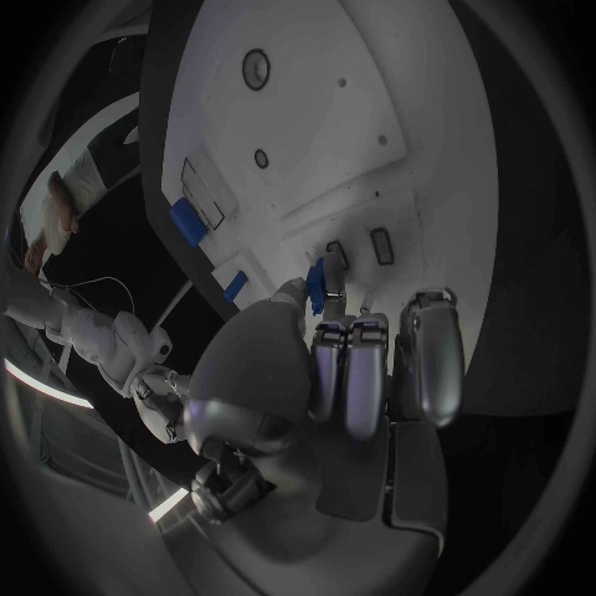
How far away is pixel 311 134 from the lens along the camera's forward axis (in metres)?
0.08

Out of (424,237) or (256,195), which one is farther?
(256,195)

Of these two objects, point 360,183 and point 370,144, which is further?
point 360,183

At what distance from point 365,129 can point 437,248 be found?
0.07 m

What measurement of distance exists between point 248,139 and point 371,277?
12.6cm

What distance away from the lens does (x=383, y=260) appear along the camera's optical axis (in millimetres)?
111

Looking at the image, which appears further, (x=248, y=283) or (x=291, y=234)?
(x=248, y=283)

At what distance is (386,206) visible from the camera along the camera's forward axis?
8.6cm

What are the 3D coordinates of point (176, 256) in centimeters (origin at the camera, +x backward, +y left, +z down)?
(-46.7, 40.9, -11.4)

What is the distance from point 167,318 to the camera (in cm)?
109.3

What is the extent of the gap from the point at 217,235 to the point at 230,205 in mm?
86

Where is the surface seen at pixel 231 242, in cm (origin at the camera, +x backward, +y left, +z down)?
(-22.0, 9.6, -6.3)

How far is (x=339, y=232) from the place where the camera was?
0.12m

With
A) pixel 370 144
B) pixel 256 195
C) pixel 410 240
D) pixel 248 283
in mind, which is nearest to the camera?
pixel 370 144

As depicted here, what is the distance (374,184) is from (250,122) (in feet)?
0.30

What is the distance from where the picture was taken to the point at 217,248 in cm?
25.5

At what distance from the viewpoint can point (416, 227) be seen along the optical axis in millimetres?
83

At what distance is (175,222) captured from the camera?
0.643ft

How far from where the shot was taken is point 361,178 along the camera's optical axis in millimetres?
91

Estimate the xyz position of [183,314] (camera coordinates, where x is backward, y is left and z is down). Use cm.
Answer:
(-120.1, 96.6, 10.2)

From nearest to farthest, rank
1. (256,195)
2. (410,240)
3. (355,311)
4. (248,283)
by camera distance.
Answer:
(410,240) → (256,195) → (355,311) → (248,283)

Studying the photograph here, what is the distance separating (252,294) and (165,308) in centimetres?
129.7
